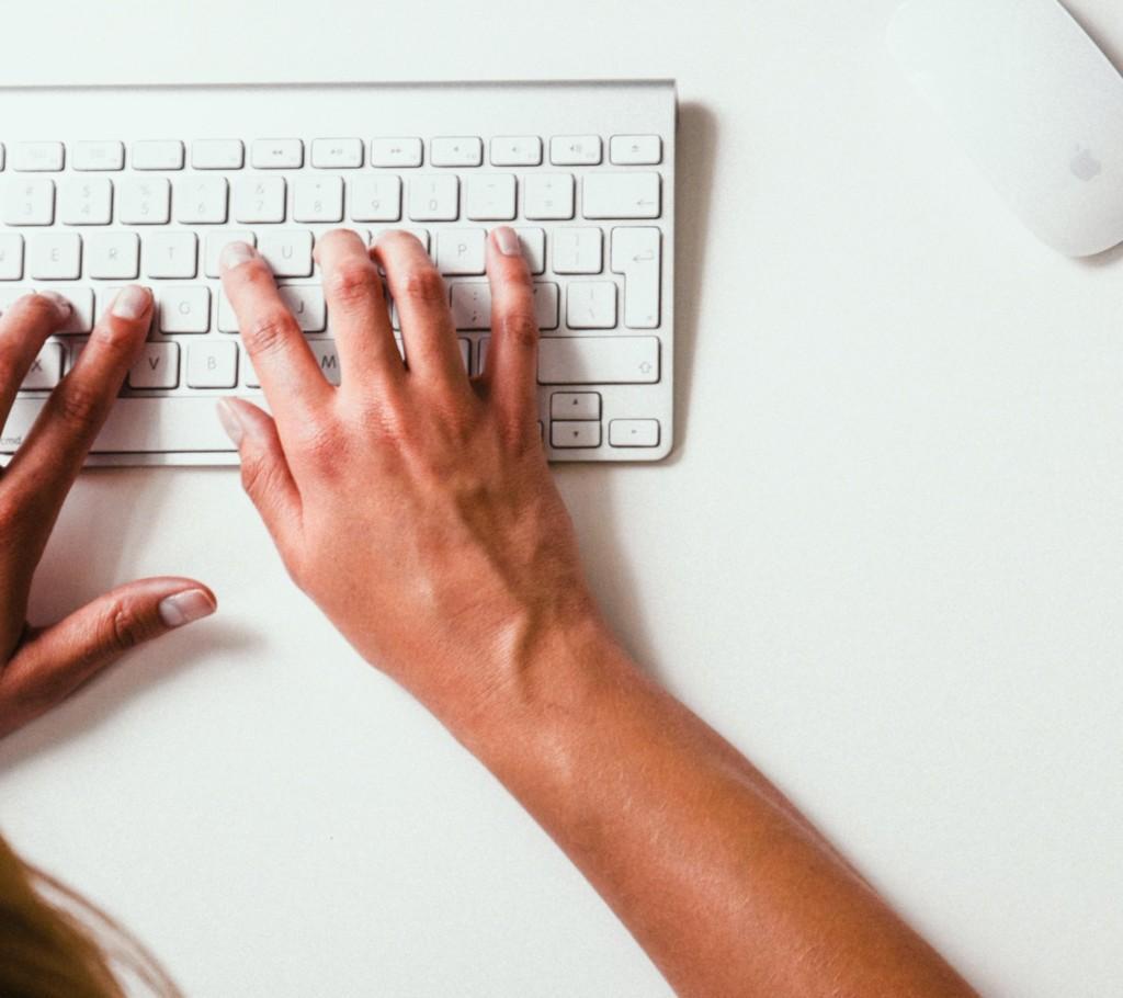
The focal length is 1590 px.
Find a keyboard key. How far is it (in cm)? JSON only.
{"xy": [599, 361], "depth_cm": 53.0}
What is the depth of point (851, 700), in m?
0.526
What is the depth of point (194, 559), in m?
0.538
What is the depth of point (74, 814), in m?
0.530
